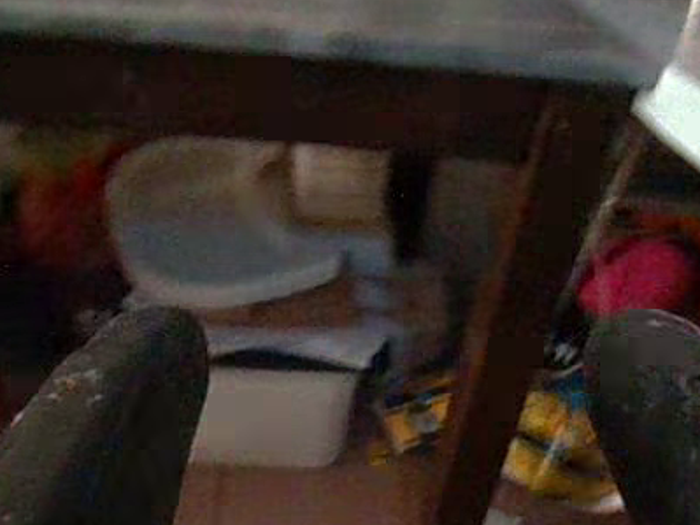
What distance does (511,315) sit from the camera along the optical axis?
25.49 inches

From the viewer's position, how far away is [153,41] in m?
0.481

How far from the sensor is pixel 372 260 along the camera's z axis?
104.9 centimetres

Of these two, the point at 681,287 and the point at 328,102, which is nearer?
the point at 328,102

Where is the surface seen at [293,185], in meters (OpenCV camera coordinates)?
(-0.089, -0.122, 1.147)

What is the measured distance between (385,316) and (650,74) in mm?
519

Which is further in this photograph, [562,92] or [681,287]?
[681,287]

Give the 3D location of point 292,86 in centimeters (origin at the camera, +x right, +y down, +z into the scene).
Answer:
(-4.2, -12.7, 52.8)

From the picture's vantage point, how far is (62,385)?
74 mm

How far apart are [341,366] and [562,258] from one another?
39.1 cm

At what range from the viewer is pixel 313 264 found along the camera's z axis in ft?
3.219

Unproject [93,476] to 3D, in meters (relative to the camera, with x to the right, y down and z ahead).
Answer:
(-0.023, 0.020, 0.064)

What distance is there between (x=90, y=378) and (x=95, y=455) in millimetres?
11

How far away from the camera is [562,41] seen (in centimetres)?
52.9

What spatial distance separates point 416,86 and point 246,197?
60.7 centimetres

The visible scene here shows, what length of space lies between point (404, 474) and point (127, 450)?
1.017 meters

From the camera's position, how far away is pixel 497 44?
0.504 metres

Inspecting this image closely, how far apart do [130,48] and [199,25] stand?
6.1cm

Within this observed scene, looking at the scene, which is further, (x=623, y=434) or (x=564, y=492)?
(x=564, y=492)

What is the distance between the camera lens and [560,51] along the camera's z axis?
505 millimetres

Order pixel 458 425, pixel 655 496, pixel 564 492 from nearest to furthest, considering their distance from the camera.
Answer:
pixel 655 496, pixel 458 425, pixel 564 492

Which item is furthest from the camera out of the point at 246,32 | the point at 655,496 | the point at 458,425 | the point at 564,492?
the point at 564,492

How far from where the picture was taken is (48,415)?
0.226 ft
